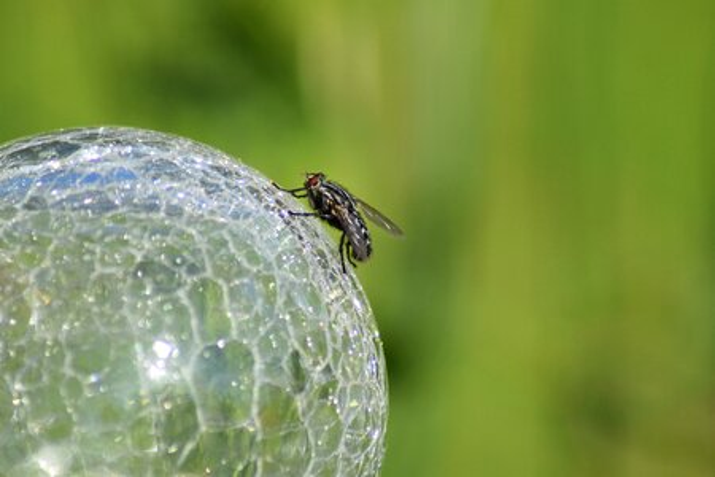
<question>Okay, and how long is the fly at column 342, row 215?</question>
<answer>0.011 m</answer>
